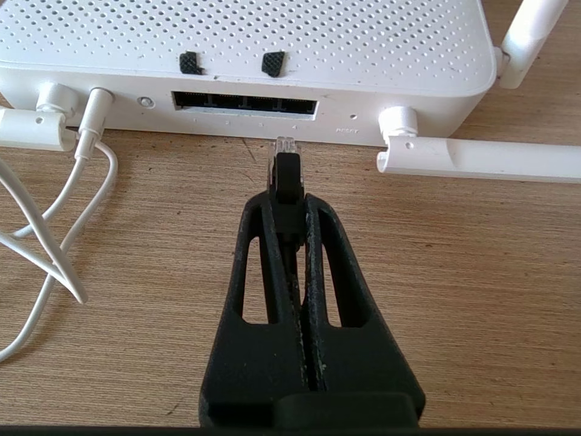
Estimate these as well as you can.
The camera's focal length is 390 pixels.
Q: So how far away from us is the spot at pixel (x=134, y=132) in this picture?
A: 16.2 cm.
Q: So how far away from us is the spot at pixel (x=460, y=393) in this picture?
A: 13.6 cm.
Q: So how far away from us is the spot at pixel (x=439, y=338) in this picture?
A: 14.2 cm.
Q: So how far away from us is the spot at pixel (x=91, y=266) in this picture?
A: 13.7 cm.
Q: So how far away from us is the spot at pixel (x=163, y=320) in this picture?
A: 13.2 cm.
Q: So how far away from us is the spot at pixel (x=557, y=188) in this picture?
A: 17.4 cm.
